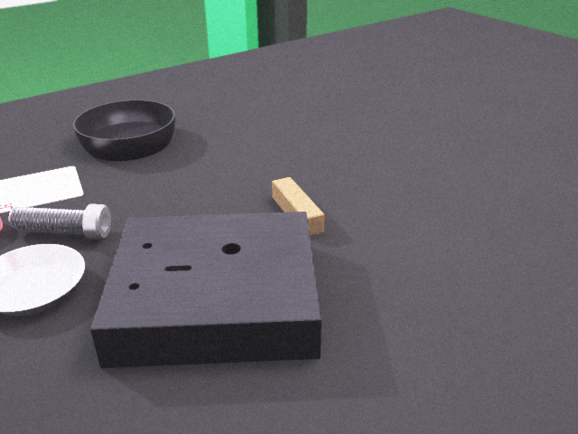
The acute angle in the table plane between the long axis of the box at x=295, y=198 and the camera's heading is 23°.
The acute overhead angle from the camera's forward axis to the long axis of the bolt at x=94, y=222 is 84°.
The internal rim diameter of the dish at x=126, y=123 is 0.09 m.
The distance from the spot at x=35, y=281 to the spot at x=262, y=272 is 0.15 m.
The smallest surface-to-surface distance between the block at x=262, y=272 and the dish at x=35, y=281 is 0.02 m.
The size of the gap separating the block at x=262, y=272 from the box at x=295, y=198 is 0.01 m.
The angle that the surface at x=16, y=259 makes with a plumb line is 39°.
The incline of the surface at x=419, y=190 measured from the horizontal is 0°.
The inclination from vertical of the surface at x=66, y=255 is 39°.
